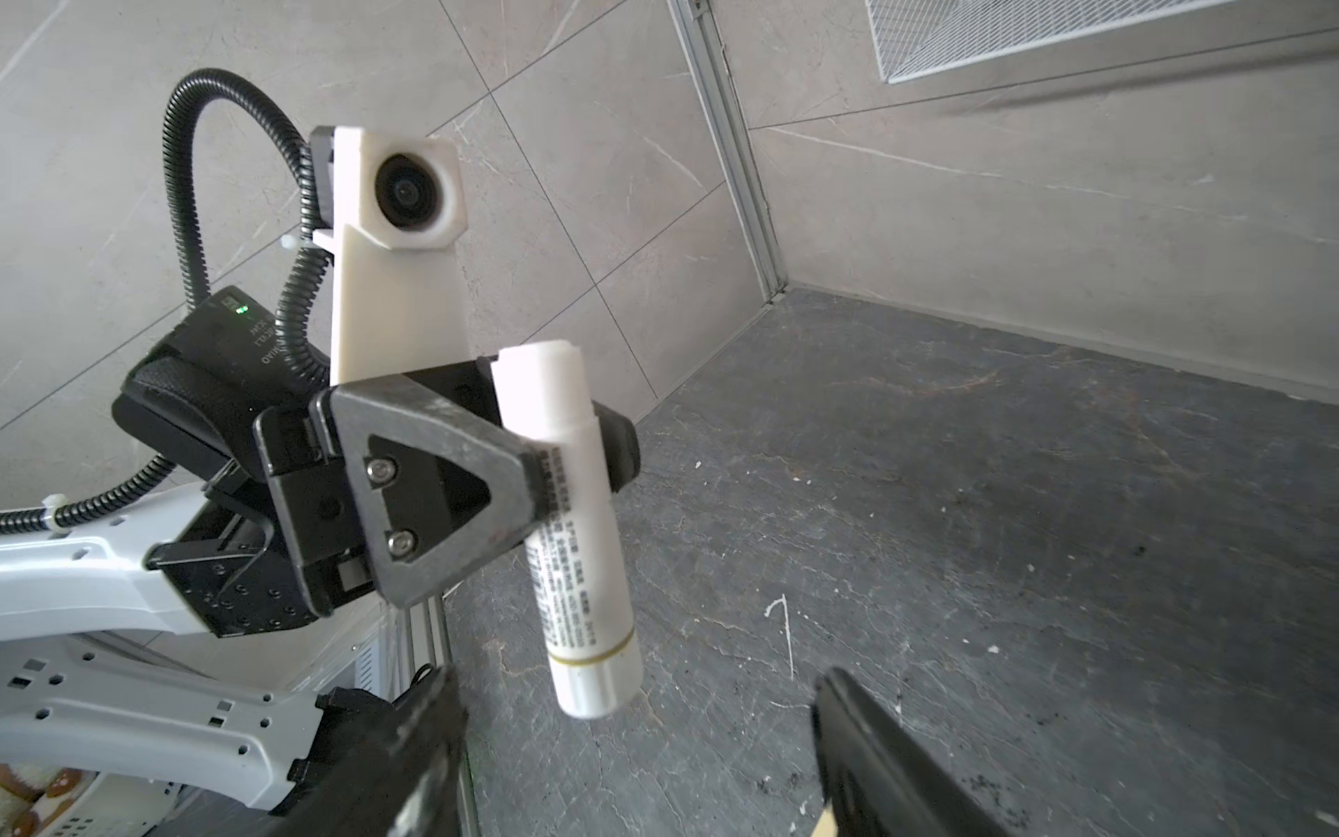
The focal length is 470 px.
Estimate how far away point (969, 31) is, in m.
0.34
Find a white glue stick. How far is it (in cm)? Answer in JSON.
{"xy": [574, 553], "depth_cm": 11.5}
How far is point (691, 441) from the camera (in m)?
0.64
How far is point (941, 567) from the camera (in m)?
0.39
